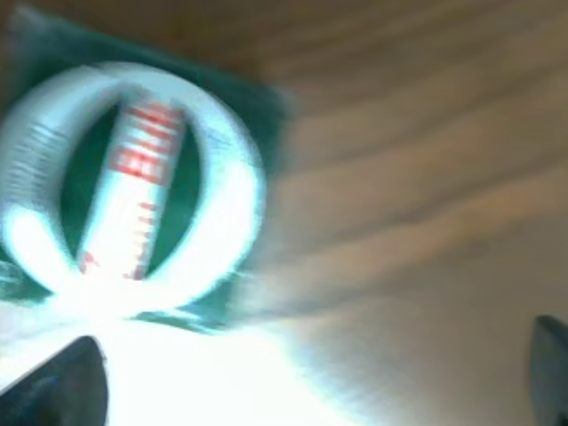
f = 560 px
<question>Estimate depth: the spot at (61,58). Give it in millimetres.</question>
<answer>The distance between the lens and the spot at (61,58) is 138 mm.</answer>
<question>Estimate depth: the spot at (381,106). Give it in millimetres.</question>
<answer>The distance between the lens and the spot at (381,106) is 166 mm.</answer>
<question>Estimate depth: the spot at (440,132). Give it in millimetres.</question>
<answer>The distance between the lens and the spot at (440,132) is 174 mm.</answer>
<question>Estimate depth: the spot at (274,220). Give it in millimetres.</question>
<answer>The distance between the lens and the spot at (274,220) is 165 mm.</answer>
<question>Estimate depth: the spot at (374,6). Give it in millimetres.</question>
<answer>The distance between the lens and the spot at (374,6) is 159 mm.</answer>
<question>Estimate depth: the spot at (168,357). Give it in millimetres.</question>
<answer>The distance between the lens and the spot at (168,357) is 166 mm.</answer>
